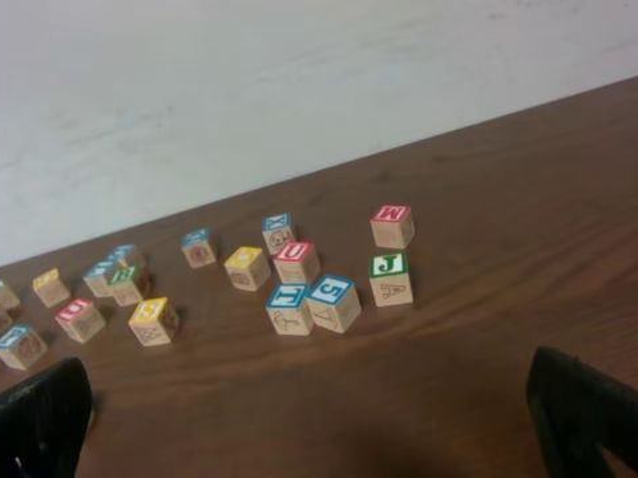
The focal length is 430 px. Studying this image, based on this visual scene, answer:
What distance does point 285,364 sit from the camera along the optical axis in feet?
1.082

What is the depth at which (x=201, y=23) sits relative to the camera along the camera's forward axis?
512 millimetres

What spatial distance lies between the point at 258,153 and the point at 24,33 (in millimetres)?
314

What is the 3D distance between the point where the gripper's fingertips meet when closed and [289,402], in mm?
220

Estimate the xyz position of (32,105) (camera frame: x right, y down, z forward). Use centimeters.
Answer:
(-37.0, -17.3, 53.6)

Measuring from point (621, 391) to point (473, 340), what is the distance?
24.1 cm

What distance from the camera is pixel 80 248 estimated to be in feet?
2.034

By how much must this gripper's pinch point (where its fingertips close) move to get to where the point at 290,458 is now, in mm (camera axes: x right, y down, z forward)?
(-13, 101, 169)

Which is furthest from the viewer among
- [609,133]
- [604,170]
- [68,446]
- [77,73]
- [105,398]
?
[77,73]

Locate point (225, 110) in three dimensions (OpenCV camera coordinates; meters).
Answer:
(-0.125, -0.170, 0.566)

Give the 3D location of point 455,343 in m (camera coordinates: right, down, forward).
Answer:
(0.095, 0.073, 0.305)

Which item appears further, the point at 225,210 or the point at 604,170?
the point at 225,210

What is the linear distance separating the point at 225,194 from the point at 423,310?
37.9 centimetres

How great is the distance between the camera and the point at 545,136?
1.720 ft

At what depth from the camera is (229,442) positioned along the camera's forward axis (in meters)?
0.284

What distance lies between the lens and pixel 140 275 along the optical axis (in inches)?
18.10

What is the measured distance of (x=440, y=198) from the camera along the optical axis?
0.469 meters

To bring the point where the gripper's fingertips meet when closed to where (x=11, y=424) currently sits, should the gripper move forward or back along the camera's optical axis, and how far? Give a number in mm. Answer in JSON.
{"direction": "back", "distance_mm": 26}

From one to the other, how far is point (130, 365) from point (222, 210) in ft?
0.892

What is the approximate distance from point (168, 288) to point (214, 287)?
0.199ft

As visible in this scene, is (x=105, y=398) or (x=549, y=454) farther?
(x=105, y=398)

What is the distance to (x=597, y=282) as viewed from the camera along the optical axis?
31.8 cm

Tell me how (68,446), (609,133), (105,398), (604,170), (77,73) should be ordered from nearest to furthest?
(68,446), (105,398), (604,170), (609,133), (77,73)

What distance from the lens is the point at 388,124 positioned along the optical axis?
598 millimetres

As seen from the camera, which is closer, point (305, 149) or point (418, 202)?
point (418, 202)

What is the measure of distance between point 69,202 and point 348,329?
0.483 m

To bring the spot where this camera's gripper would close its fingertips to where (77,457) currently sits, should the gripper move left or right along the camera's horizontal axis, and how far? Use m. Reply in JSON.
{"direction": "left", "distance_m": 0.044}
